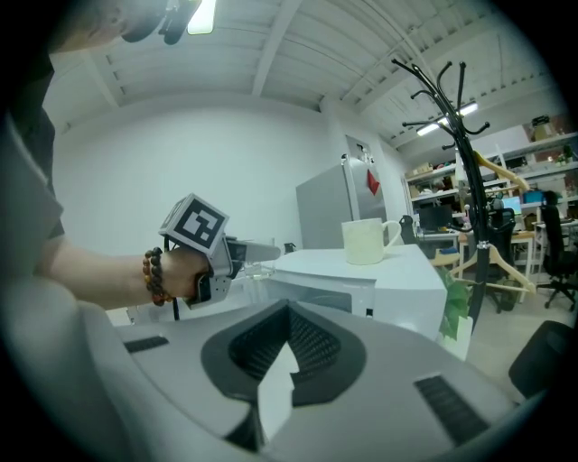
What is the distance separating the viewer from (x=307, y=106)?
151.4cm

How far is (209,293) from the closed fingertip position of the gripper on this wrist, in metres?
0.13

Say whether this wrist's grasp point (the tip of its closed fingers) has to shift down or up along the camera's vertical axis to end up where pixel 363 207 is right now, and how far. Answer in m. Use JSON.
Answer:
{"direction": "up", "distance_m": 0.179}

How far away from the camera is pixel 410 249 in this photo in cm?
28.1

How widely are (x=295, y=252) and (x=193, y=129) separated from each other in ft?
4.60

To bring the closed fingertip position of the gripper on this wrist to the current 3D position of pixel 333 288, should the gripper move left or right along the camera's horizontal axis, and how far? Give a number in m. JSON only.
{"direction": "right", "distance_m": 0.093}

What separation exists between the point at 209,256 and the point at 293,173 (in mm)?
1283

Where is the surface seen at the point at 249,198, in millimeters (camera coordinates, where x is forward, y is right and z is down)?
(1102, -320, -261)

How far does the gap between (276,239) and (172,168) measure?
108.0 centimetres

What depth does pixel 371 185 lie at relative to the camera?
2.674ft

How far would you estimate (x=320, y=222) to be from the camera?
3.225ft

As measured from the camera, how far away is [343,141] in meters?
1.35

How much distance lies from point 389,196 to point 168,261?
2.25 metres

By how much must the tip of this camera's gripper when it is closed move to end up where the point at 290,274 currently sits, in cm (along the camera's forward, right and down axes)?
(20.1, 1.3, 5.4)

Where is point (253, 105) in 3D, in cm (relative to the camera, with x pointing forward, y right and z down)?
(118.1, -38.6, -138.6)

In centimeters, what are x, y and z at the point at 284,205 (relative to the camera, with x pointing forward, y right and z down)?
(122.2, -2.8, -21.7)

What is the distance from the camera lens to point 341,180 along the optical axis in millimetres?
779

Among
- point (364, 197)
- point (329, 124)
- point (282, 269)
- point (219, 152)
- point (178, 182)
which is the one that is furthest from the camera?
point (329, 124)

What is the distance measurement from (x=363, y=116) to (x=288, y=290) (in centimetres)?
267.2

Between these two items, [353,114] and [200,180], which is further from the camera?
[353,114]

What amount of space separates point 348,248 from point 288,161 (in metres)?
1.24

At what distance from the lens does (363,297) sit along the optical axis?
198 millimetres

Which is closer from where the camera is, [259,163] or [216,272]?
[216,272]

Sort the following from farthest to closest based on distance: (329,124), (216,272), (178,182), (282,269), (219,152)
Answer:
(329,124) > (219,152) > (178,182) > (282,269) > (216,272)

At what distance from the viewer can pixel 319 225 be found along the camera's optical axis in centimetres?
99.5

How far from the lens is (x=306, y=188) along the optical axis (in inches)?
41.72
